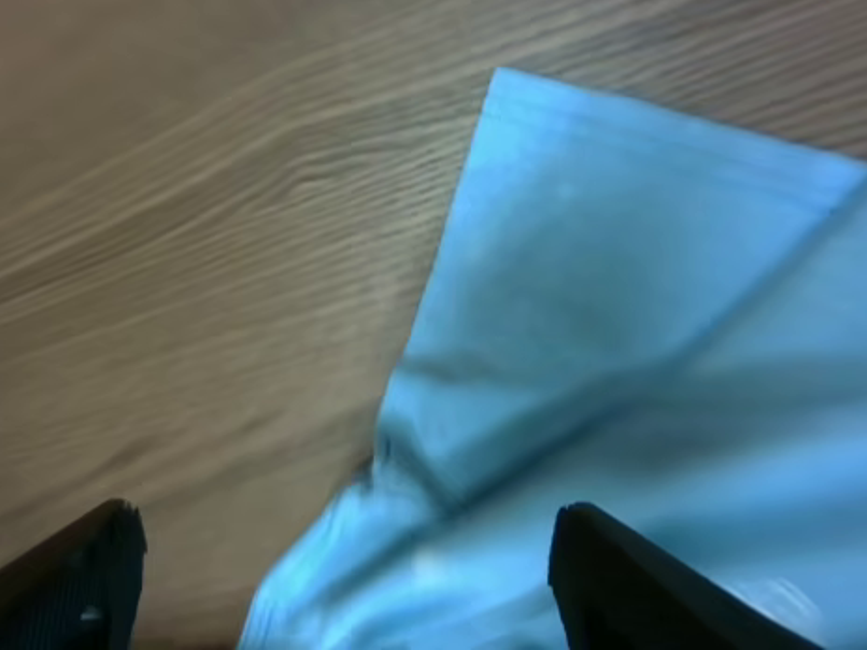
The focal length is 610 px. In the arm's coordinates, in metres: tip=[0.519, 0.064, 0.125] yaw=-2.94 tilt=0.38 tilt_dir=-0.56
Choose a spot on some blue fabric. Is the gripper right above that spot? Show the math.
Blue fabric: pixel (673, 367)
Going straight down, the gripper lands at: (450, 348)
Error right in the picture ≈ 0.074 m
Error up in the picture ≈ -0.001 m
Picture right, in the arm's axes = (cos(yaw), sin(yaw)) = (cos(-2.94), sin(-2.94)) = (-0.980, -0.200)
Picture up, in the arm's axes = (-sin(yaw), cos(yaw)) = (0.200, -0.980)
Move = error right * picture right + error up * picture up = 0.074 * (-0.980, -0.200) + (-0.001) * (0.200, -0.980) = (-0.073, -0.014) m
Goal = tip + move = (0.519, 0.064) + (-0.073, -0.014) = (0.446, 0.050) m
Length of the move = sqrt((-0.073)^2 + (-0.014)^2) = 0.074 m
Lined up (within 0.02 m)? 0.074 >= 0.02, so no
